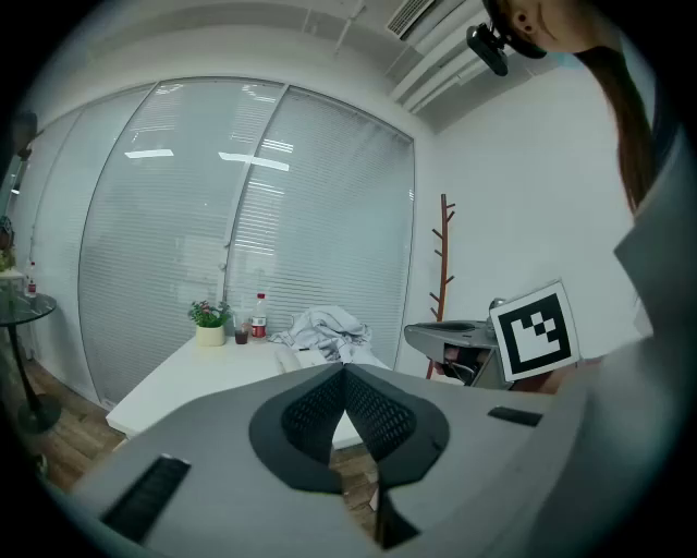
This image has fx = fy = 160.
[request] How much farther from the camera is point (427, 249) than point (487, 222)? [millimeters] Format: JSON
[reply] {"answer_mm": 331}
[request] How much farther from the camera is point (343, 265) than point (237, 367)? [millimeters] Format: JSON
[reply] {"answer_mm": 471}
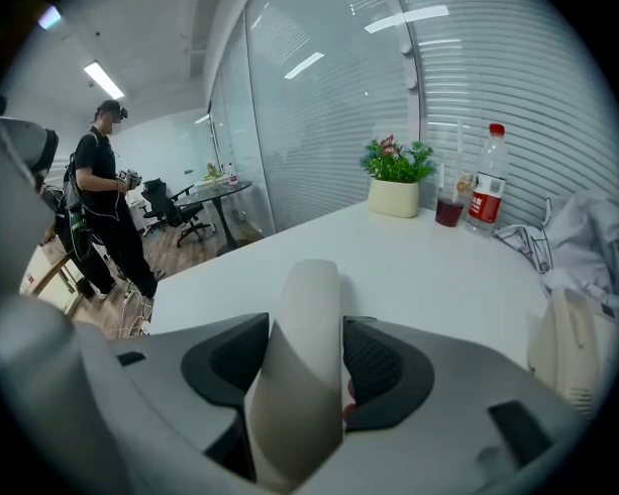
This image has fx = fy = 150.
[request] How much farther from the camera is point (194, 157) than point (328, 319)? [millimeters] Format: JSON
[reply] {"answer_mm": 2555}
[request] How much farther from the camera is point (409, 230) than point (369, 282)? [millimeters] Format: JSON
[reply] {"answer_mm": 91}
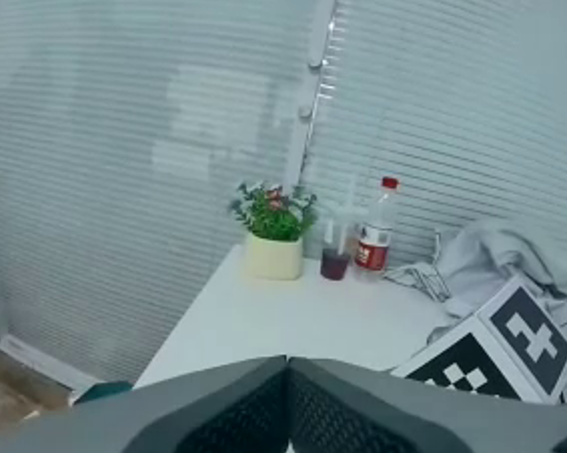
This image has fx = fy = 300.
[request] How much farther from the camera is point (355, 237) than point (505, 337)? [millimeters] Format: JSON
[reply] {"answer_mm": 480}
